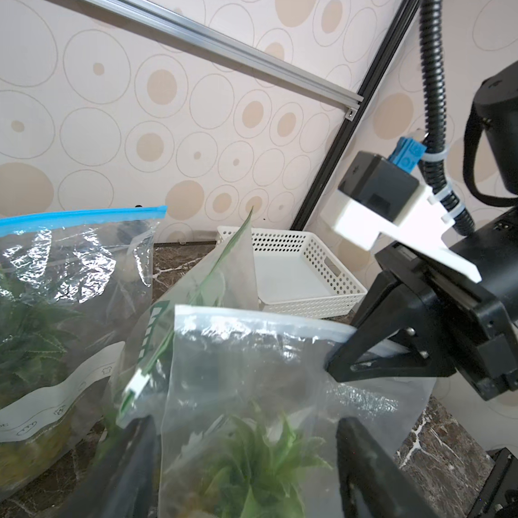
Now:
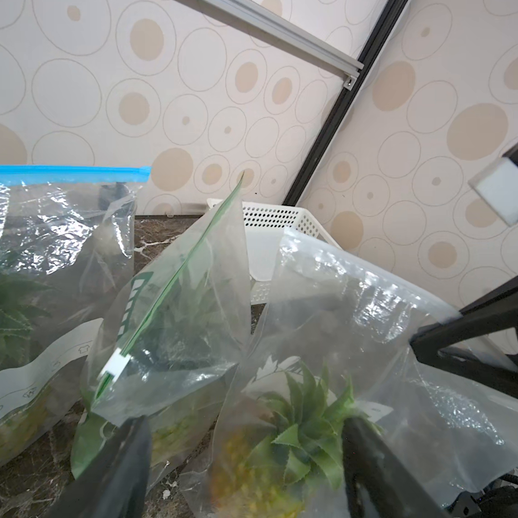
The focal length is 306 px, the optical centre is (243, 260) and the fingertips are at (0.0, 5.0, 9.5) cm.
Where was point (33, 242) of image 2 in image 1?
[69, 276]
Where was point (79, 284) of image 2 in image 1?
[105, 312]
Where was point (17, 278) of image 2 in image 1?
[54, 307]
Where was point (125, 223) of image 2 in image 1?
[145, 255]
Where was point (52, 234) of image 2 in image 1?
[85, 268]
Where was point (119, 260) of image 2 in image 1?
[139, 289]
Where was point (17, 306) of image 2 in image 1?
[53, 332]
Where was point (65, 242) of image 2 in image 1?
[95, 275]
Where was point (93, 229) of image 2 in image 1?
[118, 262]
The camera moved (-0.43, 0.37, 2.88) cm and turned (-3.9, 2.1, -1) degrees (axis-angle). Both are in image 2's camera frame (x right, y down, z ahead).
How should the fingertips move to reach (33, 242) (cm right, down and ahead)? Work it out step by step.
Same point in image 1: (69, 276)
Lens distortion: small
Without the rotation = (69, 276) rotated by (3.9, -2.1, 1) degrees = (54, 252)
Shift in x = 54 − 33 = 21 px
Pixels from centre = 54 − 243 = -189 px
Depth = (focal length × move right − pixels from centre × move ahead) ÷ shift = (306 × (-0.43) − (-189) × 2.88) ÷ 21 = (-131.58 − (-544.32)) ÷ 21 = 412.74 ÷ 21 = 19.7 cm
Right of the camera = (x − centre x) × depth ÷ focal length = (33 − 243) × 19.7 ÷ 306 = -13.5 cm
Down from the camera = (y − centre y) × depth ÷ focal length = (242 − 260) × 19.7 ÷ 306 = -1.2 cm
Offset = (right, down, depth) − fingertips = (-13.5, -1.2, 19.7) − (0.0, 5.0, 9.5) = (-13.5, -6.2, 10.2) cm
Between the fingers? no
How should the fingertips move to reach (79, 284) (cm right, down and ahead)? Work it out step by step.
Same point in image 1: (105, 312)
Lens distortion: small
Without the rotation = (105, 312) rotated by (3.9, -2.1, 1) degrees = (92, 289)
Shift in x = 92 − 79 = 13 px
Pixels from centre = 92 − 243 = -151 px
Depth = (focal length × move right − pixels from centre × move ahead) ÷ shift = (306 × (-0.43) − (-151) × 2.88) ÷ 13 = (-131.58 − (-434.88)) ÷ 13 = 303.3 ÷ 13 = 23.3 cm
Right of the camera = (x − centre x) × depth ÷ focal length = (79 − 243) × 23.3 ÷ 306 = -12.5 cm
Down from the camera = (y − centre y) × depth ÷ focal length = (284 − 260) × 23.3 ÷ 306 = 1.8 cm
Offset = (right, down, depth) − fingertips = (-12.5, 1.8, 23.3) − (0.0, 5.0, 9.5) = (-12.5, -3.2, 13.8) cm
Between the fingers? no
